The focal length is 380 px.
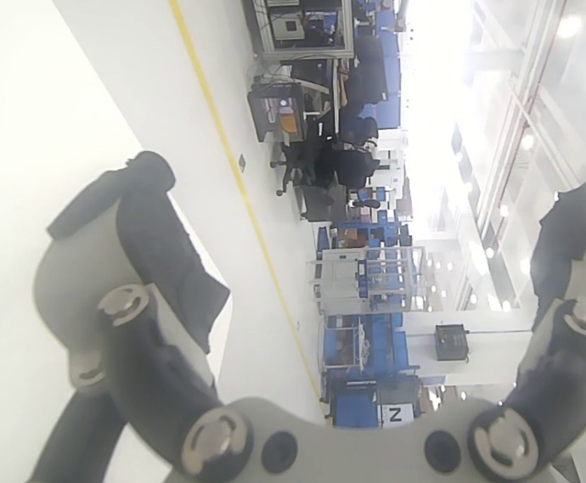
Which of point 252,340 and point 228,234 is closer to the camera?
point 228,234

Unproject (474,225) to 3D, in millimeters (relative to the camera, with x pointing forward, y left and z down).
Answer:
(7466, -3867, -354)

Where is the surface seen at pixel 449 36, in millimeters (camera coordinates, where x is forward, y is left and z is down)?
(5984, -2835, -3763)

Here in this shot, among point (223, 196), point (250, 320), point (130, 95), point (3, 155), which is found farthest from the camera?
point (250, 320)

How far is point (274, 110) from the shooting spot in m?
3.295

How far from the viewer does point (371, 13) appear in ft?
10.636

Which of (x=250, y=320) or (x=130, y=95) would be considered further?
(x=250, y=320)

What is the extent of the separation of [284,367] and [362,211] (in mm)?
2576

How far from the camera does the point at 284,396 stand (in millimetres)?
4454

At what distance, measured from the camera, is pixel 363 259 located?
6.492 m

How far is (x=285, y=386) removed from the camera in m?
4.533

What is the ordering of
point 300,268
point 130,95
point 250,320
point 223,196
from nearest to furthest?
point 130,95 < point 223,196 < point 250,320 < point 300,268

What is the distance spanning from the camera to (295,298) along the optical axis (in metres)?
5.022

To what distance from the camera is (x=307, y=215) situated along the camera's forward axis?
5.073 metres

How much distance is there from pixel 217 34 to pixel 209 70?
0.315m

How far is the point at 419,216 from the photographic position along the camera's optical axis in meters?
7.296

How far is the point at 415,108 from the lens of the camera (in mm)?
6382

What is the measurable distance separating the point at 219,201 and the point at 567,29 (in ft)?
19.521

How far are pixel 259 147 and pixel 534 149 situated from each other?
5515 mm

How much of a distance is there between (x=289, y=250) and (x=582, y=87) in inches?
194.15

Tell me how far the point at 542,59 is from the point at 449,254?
4.062 m

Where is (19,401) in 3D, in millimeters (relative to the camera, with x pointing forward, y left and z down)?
(452, 249, 143)

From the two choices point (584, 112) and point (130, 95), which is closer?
point (130, 95)
